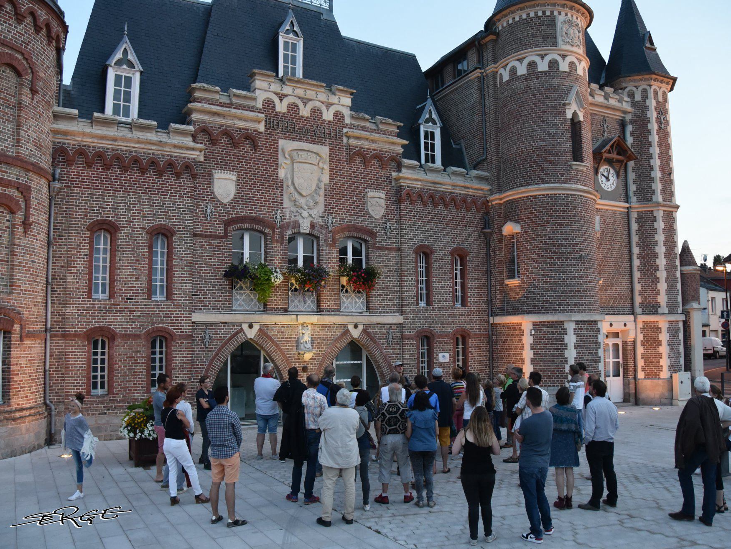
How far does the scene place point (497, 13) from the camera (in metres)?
21.3

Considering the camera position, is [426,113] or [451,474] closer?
[451,474]

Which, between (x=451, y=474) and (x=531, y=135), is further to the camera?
(x=531, y=135)

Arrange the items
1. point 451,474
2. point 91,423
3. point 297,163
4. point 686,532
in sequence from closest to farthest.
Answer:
point 686,532
point 451,474
point 91,423
point 297,163

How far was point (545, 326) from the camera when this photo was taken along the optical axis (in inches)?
770

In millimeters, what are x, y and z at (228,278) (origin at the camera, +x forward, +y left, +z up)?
(16795, 3696, -118)

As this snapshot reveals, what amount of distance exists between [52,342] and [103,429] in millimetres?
2321

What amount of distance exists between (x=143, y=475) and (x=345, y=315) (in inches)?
329

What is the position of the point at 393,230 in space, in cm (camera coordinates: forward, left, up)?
(1963, -90, 139)

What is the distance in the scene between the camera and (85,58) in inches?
674

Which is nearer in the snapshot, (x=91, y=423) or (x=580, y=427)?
(x=580, y=427)

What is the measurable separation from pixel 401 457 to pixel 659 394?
16492mm

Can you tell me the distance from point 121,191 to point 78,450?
26.1ft

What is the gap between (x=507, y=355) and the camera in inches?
810

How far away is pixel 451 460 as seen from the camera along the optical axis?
41.7 ft

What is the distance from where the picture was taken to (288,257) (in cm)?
1796

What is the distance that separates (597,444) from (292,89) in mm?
13292

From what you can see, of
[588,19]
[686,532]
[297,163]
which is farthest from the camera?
[588,19]

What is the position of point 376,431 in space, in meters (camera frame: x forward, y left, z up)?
(9.69, -0.17, -2.45)

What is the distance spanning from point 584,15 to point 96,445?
19.8 metres

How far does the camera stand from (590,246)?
2015 centimetres

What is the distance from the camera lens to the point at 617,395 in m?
22.3

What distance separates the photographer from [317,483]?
10.7 meters
